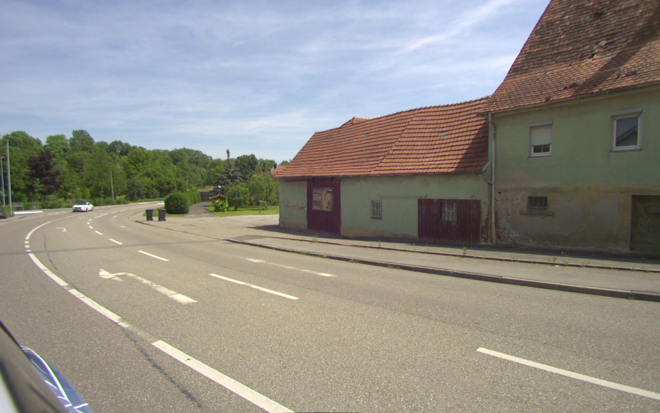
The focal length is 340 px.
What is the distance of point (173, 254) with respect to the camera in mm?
12093

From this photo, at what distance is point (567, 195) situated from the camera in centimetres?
1152

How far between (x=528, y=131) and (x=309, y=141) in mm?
19348

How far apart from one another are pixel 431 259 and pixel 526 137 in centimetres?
673

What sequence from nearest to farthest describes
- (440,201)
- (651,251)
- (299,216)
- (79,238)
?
1. (651,251)
2. (440,201)
3. (79,238)
4. (299,216)

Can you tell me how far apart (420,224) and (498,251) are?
14.3 feet

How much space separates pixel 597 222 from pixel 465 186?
456 cm

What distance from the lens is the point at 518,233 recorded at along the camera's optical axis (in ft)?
42.1

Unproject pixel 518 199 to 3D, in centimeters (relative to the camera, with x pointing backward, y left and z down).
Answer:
(-1279, -722, -23)

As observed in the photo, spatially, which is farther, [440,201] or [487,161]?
[440,201]

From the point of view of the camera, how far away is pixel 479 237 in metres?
13.7

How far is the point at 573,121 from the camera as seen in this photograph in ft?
37.4

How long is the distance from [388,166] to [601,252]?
9651 millimetres

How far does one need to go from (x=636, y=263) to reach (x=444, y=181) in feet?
23.7

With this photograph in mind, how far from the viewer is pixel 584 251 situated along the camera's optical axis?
1123 cm

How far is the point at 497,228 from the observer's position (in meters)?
13.5

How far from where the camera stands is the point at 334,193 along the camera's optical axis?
843 inches

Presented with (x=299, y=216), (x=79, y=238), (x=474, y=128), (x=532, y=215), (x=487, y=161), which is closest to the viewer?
(x=532, y=215)

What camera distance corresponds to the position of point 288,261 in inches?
420

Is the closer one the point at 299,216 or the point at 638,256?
the point at 638,256

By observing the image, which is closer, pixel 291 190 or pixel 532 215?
pixel 532 215

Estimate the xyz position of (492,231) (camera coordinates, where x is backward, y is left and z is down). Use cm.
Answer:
(-1359, -664, 101)

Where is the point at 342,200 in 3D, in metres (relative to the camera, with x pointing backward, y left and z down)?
(-20.76, -1.05, -0.26)
